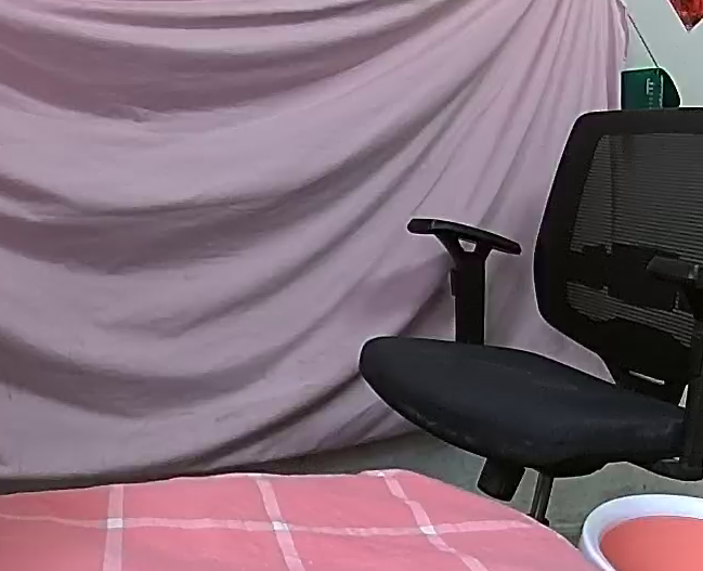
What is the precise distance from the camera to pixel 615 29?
142.7 cm

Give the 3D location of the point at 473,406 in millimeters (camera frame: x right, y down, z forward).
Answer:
(152, 142, 799)

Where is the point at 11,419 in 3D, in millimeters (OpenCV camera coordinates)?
(-580, 218, 1016)

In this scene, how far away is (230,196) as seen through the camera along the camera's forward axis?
3.755 feet

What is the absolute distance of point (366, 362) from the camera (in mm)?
1041

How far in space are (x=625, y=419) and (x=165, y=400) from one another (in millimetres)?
759

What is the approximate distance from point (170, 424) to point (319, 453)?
331mm

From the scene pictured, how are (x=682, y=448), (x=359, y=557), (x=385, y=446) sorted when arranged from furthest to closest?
(x=385, y=446), (x=682, y=448), (x=359, y=557)

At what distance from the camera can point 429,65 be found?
50.71 inches

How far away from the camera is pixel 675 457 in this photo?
79.2 centimetres

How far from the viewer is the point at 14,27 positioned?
989 millimetres

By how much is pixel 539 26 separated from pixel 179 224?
2.968ft

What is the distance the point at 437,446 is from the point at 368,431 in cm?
20.1

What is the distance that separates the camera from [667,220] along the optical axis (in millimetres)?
1034

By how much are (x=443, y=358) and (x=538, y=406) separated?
0.258m

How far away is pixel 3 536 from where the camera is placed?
315mm

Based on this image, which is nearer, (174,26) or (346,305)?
(174,26)

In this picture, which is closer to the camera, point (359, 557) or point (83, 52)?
point (359, 557)

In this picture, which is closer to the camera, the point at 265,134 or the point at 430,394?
the point at 430,394

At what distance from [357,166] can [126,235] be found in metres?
0.442

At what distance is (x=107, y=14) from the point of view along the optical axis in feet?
3.456

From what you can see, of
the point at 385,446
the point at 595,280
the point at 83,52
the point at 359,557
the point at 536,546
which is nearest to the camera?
the point at 359,557

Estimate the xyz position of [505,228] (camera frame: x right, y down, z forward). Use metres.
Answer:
(0.314, -0.124, 1.333)
